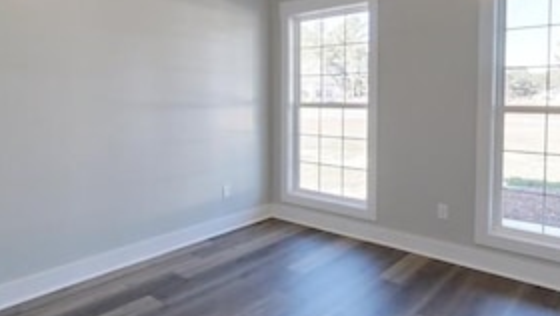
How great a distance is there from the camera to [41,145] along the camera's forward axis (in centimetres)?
278

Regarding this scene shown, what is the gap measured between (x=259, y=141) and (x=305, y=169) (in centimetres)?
54

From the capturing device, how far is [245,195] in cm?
430

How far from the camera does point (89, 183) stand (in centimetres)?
306

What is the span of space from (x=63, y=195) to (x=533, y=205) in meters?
3.19

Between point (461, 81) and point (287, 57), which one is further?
point (287, 57)

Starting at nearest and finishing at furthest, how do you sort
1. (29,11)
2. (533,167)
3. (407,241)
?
1. (29,11)
2. (533,167)
3. (407,241)

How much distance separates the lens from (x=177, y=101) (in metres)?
3.55

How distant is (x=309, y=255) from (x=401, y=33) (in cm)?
191

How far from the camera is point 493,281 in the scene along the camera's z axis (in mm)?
3140

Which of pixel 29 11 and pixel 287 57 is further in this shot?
pixel 287 57

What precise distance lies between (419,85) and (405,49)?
313 mm

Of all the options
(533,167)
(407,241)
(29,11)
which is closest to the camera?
(29,11)

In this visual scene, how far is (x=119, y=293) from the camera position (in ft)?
9.49

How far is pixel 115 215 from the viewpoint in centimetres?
324

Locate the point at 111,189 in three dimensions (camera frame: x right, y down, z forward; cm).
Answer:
(-123, 20, 319)

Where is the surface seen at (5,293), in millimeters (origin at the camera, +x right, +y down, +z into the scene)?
(-1658, 793, 2706)

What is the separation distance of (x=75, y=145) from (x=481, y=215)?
2873 millimetres

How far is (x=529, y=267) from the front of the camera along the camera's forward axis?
10.2 feet

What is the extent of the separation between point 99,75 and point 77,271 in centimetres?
134

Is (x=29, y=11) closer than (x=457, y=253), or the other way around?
(x=29, y=11)

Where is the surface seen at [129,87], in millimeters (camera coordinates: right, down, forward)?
(-1123, -540, 3201)

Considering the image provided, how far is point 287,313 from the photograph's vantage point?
269cm
